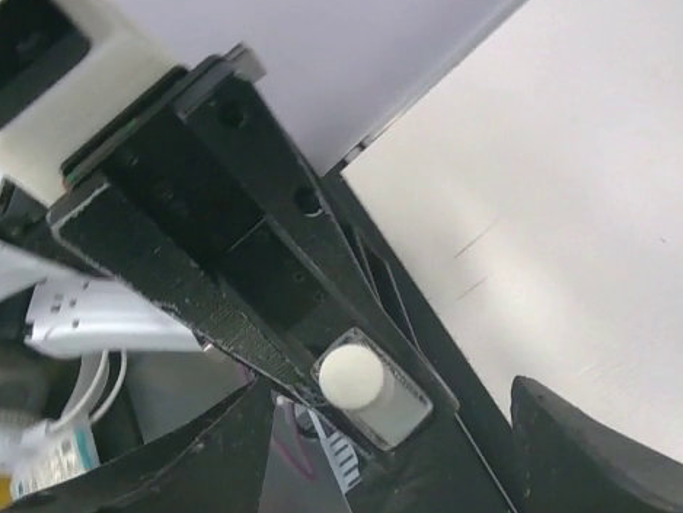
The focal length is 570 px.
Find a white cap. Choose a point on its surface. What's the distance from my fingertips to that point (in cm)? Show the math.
Where the fingertips would meet: at (391, 390), depth ≈ 14.9 cm
White cap: at (354, 378), depth ≈ 14.9 cm
Forward = object depth − fingertip depth = 14.9 − 14.9 = 0.0 cm
Right of the fingertips ≈ -1.0 cm
Down from the fingertips ≈ -0.3 cm
Distance = √(forward² + right² + down²) = √(0.0² + (-1.0)² + (-0.3)²) = 1.0 cm
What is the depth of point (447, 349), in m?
0.53
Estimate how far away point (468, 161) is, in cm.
58.9
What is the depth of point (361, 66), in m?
0.66
